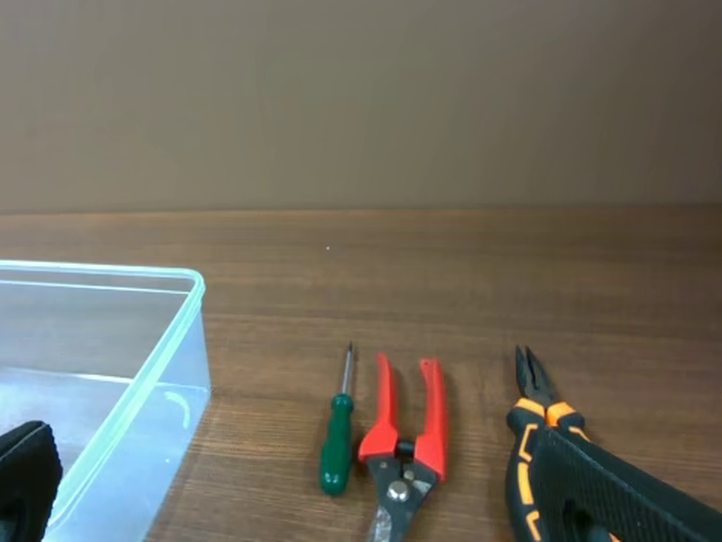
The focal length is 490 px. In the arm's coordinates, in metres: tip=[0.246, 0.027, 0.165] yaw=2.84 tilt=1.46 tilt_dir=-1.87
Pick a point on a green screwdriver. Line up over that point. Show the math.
Green screwdriver: at (336, 437)
Spot straight below the gripper: below the picture
Gap right in the picture ≈ 0.012 m
Gap up in the picture ≈ 0.140 m
Picture right, in the arm's axes = (cos(yaw), sin(yaw)) = (cos(2.84), sin(2.84)) = (-0.955, 0.297)
Picture up, in the arm's axes = (-sin(yaw), cos(yaw)) = (-0.297, -0.955)
Move = gap right · picture right + gap up · picture up = 0.012 · (-0.955, 0.297) + 0.140 · (-0.297, -0.955) = (-0.053, -0.130) m
Goal = tip + move = (0.246, 0.027) + (-0.053, -0.130) = (0.193, -0.103) m
Length of the move = √((-0.053)² + (-0.130)²) = 0.140 m
Already lined up (within 0.02 m)? 0.140 ≥ 0.02, so no
